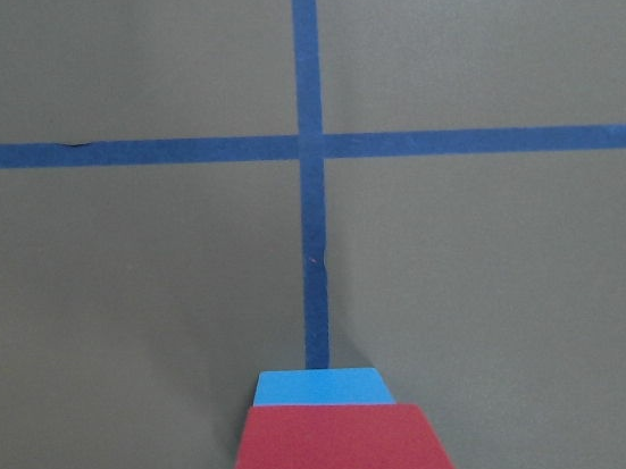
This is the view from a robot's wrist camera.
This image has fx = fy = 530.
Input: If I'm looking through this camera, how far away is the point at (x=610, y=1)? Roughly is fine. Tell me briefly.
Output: Its depth is about 0.22m.
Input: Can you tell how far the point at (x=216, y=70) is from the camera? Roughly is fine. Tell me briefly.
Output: About 0.21m from the camera.
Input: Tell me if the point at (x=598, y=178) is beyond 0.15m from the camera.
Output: Yes.
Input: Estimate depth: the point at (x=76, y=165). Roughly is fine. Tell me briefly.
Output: Roughly 0.21m.
